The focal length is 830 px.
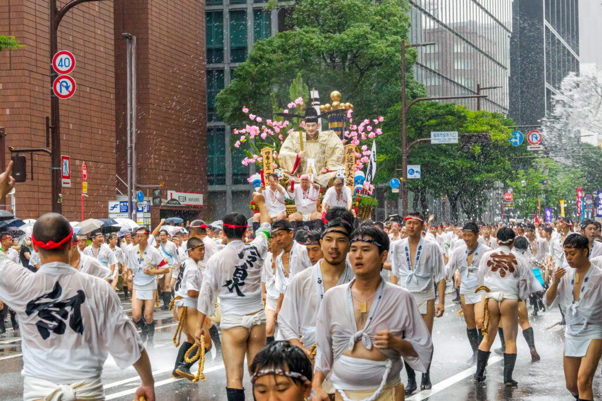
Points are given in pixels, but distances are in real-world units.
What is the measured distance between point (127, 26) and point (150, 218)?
1075cm

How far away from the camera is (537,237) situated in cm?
2147

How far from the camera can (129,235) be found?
74.4ft

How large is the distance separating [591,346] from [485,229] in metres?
13.3

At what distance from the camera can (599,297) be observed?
7.67 metres

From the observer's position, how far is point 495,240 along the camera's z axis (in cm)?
1994

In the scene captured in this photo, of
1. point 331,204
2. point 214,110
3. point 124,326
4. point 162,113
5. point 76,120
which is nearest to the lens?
point 124,326

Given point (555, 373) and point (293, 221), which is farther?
point (293, 221)

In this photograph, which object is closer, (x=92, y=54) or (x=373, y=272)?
(x=373, y=272)

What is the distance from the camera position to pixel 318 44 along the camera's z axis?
4403cm

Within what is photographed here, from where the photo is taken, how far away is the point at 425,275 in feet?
33.4

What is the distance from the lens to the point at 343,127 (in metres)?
21.2

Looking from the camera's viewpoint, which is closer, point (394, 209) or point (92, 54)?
point (92, 54)

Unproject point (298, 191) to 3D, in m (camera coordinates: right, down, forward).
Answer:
(-0.05, -0.16, 15.48)

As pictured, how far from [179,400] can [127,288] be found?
17.4m

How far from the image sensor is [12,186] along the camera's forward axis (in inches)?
192

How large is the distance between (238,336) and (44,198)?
2935cm

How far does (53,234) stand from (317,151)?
13.2 meters

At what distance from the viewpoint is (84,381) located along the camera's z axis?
452 cm

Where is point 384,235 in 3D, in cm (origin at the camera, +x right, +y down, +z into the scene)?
(52, 22, 519)

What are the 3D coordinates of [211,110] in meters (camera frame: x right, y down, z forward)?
(-6.13, -6.19, 57.44)

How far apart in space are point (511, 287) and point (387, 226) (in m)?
13.7

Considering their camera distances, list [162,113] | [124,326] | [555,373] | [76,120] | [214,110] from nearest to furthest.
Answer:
1. [124,326]
2. [555,373]
3. [76,120]
4. [162,113]
5. [214,110]
